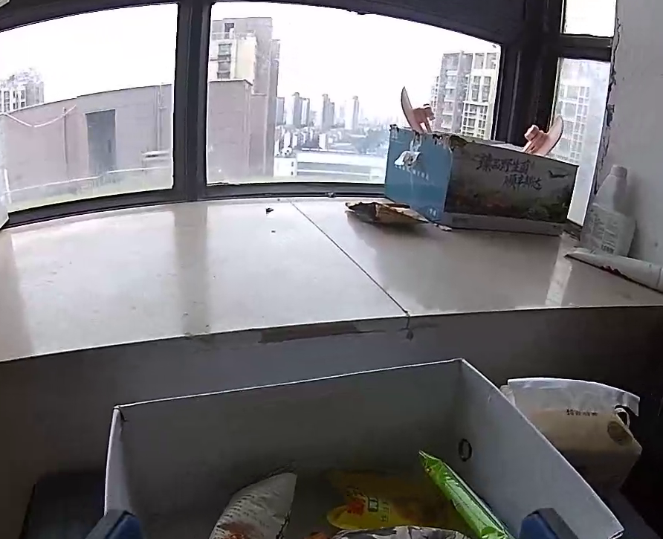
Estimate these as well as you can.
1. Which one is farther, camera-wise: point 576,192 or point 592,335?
point 576,192
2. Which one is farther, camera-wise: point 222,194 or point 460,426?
point 222,194
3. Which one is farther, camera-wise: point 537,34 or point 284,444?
point 537,34
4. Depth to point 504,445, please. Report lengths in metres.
0.320
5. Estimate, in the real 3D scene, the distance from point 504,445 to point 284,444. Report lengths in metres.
0.176
